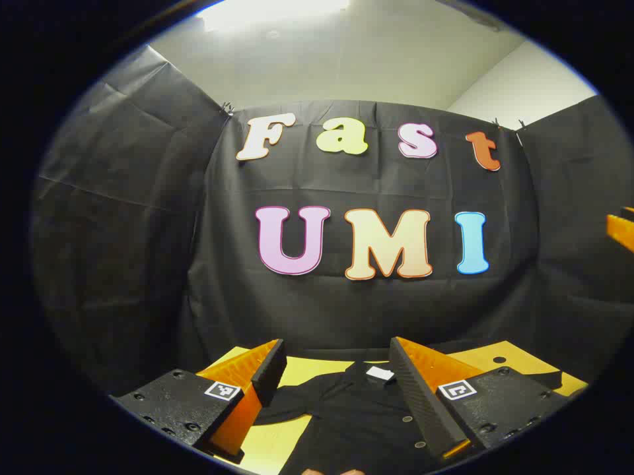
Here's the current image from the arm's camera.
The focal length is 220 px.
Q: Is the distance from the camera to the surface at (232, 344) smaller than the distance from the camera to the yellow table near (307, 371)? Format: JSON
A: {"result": false}
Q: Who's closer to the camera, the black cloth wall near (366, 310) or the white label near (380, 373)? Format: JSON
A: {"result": "white label"}
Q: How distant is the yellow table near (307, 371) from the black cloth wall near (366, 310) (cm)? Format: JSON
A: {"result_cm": 35.9}
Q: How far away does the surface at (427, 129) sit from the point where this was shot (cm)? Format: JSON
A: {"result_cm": 81.0}
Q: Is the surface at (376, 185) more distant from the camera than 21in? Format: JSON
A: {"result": true}
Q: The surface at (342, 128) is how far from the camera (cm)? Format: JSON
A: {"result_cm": 88.2}
